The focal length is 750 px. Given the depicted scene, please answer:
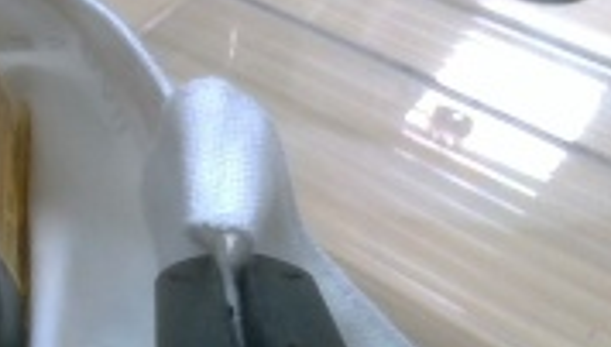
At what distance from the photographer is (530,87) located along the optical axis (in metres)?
0.314

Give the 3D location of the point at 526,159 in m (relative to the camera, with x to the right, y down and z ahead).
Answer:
(0.076, -0.004, 0.287)

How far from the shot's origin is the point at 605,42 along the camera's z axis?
0.335m

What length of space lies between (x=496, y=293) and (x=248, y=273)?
163mm

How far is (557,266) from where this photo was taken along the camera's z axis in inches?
10.06

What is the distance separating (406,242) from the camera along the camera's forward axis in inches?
10.04

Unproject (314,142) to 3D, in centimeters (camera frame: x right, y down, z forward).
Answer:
(0.2, -1.1, 28.2)

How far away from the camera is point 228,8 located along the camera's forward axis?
13.05 inches

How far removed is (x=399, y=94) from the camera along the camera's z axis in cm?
30.4

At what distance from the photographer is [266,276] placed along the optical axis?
9.7 centimetres

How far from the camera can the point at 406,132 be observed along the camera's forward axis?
0.952 ft

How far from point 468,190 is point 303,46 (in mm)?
93

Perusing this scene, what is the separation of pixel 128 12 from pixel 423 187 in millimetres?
147

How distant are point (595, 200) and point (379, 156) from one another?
7.3cm

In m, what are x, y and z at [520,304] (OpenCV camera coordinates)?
(0.065, 0.041, 0.244)

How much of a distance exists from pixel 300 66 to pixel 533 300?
127 mm

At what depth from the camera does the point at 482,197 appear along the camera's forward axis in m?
0.272
